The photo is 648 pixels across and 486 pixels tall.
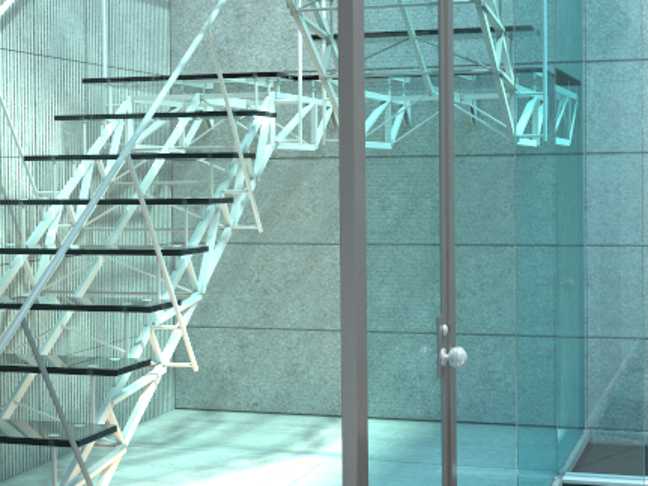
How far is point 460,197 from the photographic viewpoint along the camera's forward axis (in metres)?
3.28

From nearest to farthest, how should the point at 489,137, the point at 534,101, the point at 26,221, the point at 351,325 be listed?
the point at 351,325 → the point at 489,137 → the point at 534,101 → the point at 26,221

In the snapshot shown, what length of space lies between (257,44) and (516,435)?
2.81 m

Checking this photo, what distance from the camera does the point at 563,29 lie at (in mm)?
4006

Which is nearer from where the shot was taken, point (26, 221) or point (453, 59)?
point (453, 59)

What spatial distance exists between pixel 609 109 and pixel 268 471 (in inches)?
79.4

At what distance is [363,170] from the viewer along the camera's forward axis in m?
2.40

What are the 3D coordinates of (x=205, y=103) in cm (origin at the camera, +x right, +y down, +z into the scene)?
(-49, -58, 548)

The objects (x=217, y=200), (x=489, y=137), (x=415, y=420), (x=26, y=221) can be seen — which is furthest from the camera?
(x=26, y=221)

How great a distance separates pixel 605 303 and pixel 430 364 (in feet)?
3.92

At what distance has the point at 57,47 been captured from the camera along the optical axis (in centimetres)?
536

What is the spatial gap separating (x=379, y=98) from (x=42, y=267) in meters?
2.58

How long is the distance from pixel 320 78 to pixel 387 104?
2.29 m

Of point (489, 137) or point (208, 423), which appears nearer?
point (489, 137)

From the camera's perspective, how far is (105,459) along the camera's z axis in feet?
12.9

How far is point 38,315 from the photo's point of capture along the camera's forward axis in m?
5.24

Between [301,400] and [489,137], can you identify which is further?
[301,400]

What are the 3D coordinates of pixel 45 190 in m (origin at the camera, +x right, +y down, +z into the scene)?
(-1.11, -0.21, 5.29)

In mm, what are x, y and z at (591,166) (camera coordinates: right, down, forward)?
(802, -230, 4000)

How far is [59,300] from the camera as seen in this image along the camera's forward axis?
4241 millimetres

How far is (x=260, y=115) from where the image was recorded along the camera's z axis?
4925 millimetres

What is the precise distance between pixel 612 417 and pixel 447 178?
127cm

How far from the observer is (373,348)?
8.25 feet
